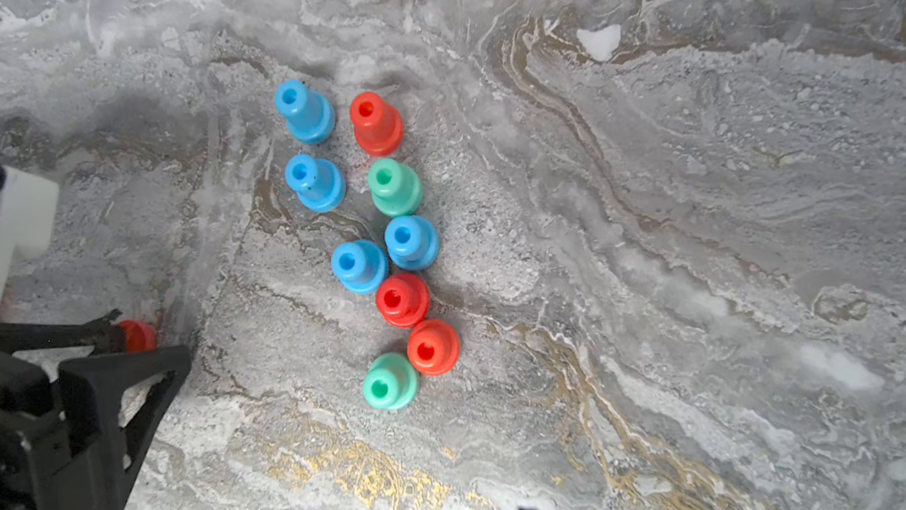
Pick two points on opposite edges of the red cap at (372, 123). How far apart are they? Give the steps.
Actual span ≈ 3.2 cm
Edge pixels: (350, 106), (399, 144)
Apparent span = √((399 − 350)² + (144 − 106)²) = 62 px
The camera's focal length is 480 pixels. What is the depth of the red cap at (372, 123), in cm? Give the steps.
Distance from the camera = focal length × actual span ÷ apparent span = 480 × 3.2 ÷ 62 = 24.8 cm
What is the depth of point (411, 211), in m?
0.25
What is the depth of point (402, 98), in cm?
26.8
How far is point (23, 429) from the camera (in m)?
0.17
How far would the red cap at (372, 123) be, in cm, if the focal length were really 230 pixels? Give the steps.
Distance from the camera = focal length × actual span ÷ apparent span = 230 × 3.2 ÷ 62 = 11.9 cm
